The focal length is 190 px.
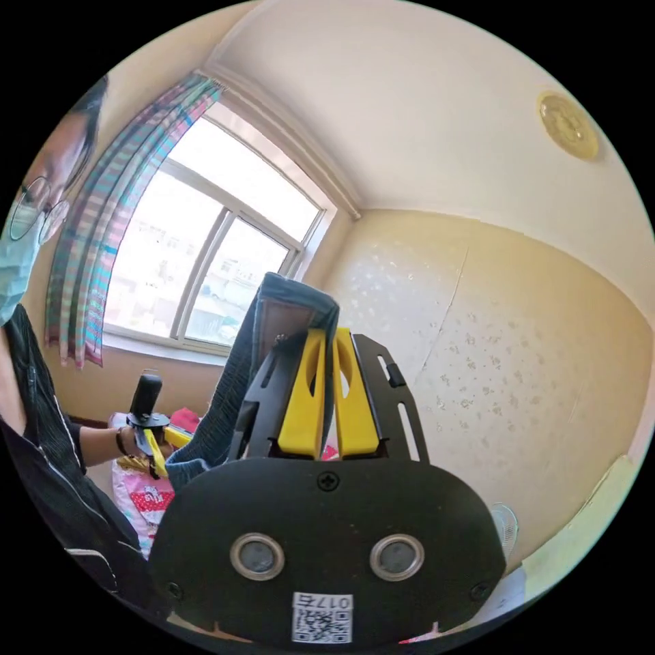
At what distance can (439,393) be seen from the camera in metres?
1.14

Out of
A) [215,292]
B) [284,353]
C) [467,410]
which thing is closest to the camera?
[284,353]

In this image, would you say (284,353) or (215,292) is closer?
(284,353)

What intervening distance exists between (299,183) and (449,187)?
1.31m

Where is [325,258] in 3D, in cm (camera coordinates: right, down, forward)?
(-2.5, -77.4, 187.3)

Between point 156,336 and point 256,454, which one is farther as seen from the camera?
point 156,336

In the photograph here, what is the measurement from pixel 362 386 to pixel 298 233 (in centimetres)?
205.0

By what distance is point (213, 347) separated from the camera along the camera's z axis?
1.62 metres

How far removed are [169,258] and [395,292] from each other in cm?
181.7

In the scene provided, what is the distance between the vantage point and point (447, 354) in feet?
3.81

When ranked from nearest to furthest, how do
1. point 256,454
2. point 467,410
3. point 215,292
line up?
point 256,454 → point 467,410 → point 215,292

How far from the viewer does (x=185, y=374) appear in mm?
1323

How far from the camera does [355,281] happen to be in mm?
1728

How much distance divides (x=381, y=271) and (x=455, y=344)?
87.4cm

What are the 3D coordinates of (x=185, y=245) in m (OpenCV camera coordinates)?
(-1.107, -0.688, 1.138)

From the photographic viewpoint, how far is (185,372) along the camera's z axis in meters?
1.32

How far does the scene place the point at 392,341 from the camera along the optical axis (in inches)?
55.82

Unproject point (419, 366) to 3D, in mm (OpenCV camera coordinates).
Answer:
(651, 227, 1262)

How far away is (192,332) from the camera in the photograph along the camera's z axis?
4.816ft

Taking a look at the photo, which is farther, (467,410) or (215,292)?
(215,292)

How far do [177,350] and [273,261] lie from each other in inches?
47.94

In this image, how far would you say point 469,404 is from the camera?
1.00 m

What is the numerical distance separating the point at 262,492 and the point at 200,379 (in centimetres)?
182.4
